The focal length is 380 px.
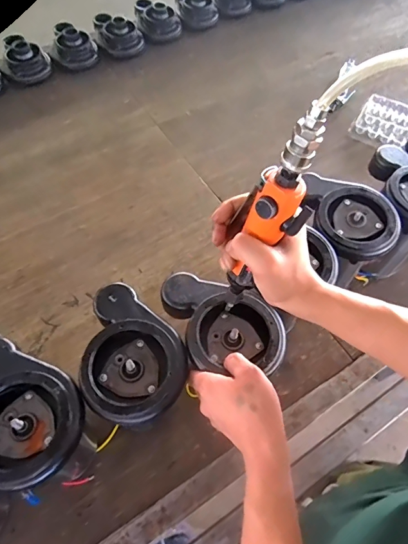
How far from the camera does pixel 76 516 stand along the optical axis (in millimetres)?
514

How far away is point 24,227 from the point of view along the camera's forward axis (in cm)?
74.8

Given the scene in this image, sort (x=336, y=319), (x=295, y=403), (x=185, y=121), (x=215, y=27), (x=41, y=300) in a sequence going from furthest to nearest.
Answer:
(x=215, y=27), (x=185, y=121), (x=41, y=300), (x=295, y=403), (x=336, y=319)

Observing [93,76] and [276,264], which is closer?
[276,264]

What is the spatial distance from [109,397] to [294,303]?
229mm

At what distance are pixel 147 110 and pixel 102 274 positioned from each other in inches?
17.99

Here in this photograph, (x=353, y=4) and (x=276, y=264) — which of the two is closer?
(x=276, y=264)

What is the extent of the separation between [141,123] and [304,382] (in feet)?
2.239

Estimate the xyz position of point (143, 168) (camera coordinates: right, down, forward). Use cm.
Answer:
(-13.5, -23.0, 84.6)

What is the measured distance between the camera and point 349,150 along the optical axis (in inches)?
35.25

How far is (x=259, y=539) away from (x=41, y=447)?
244 millimetres

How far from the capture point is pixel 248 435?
354 millimetres

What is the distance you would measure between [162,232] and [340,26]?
0.899 metres

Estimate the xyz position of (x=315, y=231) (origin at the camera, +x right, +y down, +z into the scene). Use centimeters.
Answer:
(15.5, -5.6, 52.9)

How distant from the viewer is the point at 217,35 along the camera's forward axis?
109.7 cm

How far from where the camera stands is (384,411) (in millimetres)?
593

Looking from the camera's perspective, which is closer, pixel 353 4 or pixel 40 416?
pixel 40 416

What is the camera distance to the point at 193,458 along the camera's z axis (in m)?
0.554

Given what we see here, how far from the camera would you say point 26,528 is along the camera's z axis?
50.8 cm

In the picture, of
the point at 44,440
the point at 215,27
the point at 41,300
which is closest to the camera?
the point at 44,440

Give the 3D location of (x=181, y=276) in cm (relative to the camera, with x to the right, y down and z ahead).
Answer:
(-2.9, 0.5, 49.6)

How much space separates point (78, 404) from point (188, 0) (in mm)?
1154

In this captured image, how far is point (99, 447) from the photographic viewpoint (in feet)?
1.823
